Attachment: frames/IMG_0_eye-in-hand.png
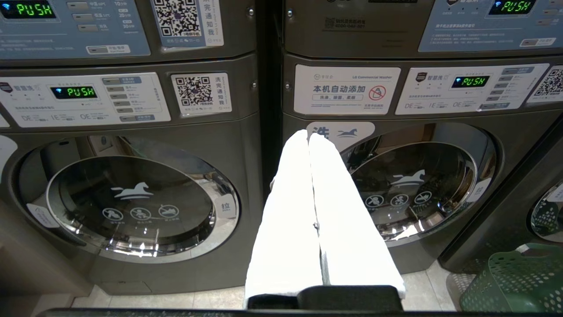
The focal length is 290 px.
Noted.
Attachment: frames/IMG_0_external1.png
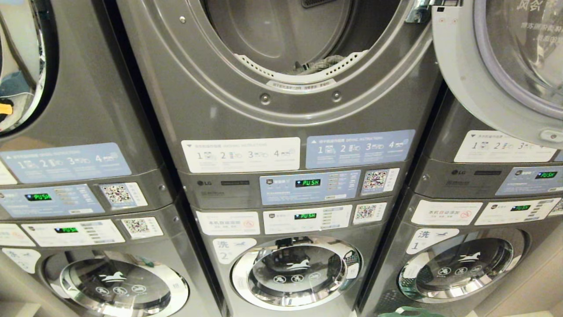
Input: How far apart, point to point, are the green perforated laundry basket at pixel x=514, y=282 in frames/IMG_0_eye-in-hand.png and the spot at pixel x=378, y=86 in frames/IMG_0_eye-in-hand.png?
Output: about 115.1 centimeters
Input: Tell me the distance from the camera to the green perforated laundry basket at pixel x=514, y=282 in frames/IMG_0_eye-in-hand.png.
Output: about 115.0 centimeters
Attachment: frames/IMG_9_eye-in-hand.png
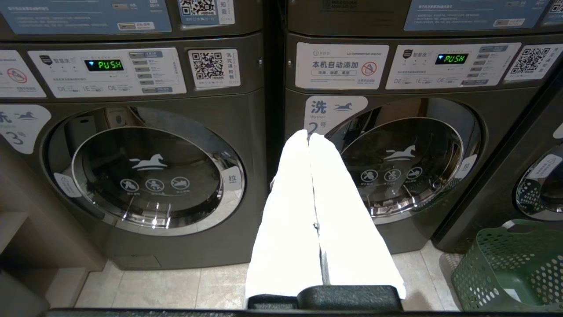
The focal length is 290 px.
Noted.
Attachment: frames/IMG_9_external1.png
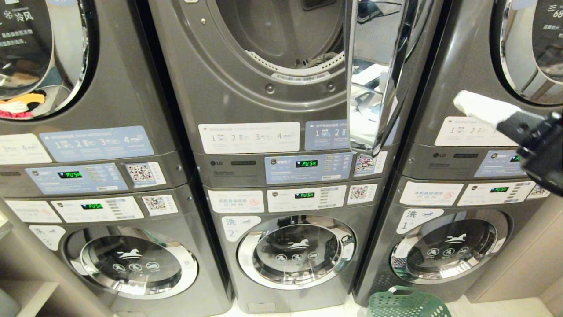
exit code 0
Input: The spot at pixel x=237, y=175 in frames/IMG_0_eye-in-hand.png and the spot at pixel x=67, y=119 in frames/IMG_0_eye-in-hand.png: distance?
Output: about 36.5 centimeters
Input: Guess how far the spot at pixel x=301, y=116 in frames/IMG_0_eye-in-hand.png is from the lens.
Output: about 59.7 centimeters
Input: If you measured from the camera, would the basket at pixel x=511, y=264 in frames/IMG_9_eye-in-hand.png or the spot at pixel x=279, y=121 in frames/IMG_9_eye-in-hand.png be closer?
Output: the spot at pixel x=279, y=121 in frames/IMG_9_eye-in-hand.png
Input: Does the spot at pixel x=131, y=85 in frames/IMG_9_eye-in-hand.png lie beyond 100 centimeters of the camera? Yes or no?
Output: no
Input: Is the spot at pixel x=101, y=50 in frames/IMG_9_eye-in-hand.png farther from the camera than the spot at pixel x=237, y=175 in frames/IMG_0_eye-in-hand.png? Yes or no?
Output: no
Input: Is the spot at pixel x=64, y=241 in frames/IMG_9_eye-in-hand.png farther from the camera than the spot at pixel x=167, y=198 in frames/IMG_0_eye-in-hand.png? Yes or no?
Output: yes
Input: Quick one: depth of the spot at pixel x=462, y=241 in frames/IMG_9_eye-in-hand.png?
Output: about 127.2 centimeters
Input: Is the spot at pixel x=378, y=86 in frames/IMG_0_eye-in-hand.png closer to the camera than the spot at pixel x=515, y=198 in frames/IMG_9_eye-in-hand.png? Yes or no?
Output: yes
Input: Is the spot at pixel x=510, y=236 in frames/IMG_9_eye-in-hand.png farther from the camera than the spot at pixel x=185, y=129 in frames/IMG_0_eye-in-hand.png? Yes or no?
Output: yes
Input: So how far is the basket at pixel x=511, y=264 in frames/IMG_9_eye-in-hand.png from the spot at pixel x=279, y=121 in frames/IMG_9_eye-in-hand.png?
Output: about 122.1 centimeters
